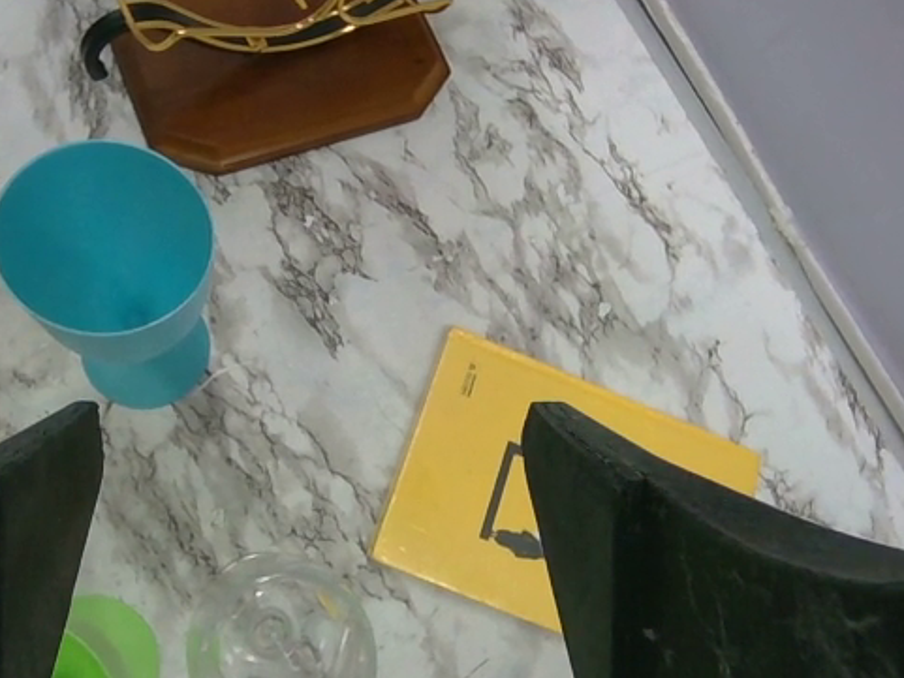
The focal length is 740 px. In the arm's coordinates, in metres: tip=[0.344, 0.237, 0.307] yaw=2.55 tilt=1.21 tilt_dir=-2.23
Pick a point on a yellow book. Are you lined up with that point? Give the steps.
Yellow book: at (459, 526)
Going straight down, the gripper lands at: (245, 517)
Error right in the image ≈ 0.121 m
Error up in the image ≈ -0.006 m
Image right, in the arm's axes = (cos(yaw), sin(yaw)) = (cos(2.55), sin(2.55)) = (-0.830, 0.558)
Image up, in the arm's axes = (-sin(yaw), cos(yaw)) = (-0.558, -0.830)
Move = error right · image right + error up · image up = 0.121 · (-0.830, 0.558) + (-0.006) · (-0.558, -0.830) = (-0.097, 0.072) m
Goal = tip + move = (0.344, 0.237) + (-0.097, 0.072) = (0.247, 0.309) m
Distance to move = √((-0.097)² + 0.072²) = 0.121 m
Lined up (within 0.02 m)? 0.121 ≥ 0.02, so no
